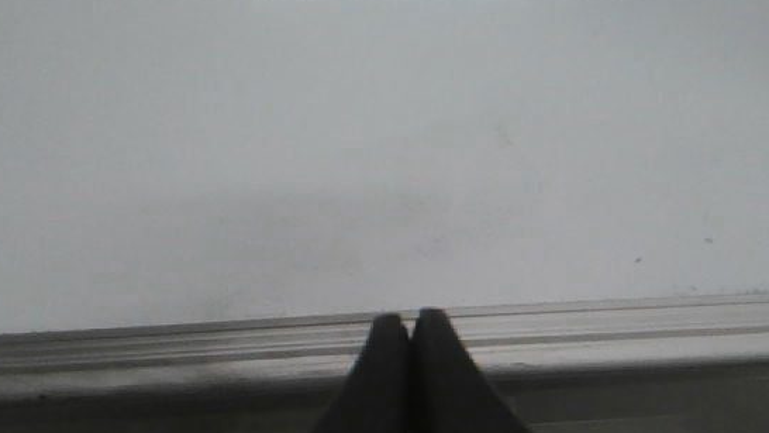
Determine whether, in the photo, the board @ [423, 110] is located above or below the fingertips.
Above.
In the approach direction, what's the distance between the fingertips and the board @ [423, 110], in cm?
About 11.5 centimeters.
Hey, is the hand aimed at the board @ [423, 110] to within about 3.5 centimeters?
yes
